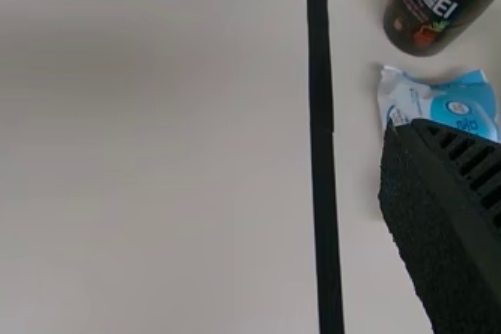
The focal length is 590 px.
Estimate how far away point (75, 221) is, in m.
0.425
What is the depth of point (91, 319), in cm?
39.9
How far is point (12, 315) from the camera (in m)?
0.397
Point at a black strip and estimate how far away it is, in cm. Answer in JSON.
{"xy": [319, 48], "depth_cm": 50.5}
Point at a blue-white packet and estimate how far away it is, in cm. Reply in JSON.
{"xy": [459, 101], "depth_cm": 43.1}
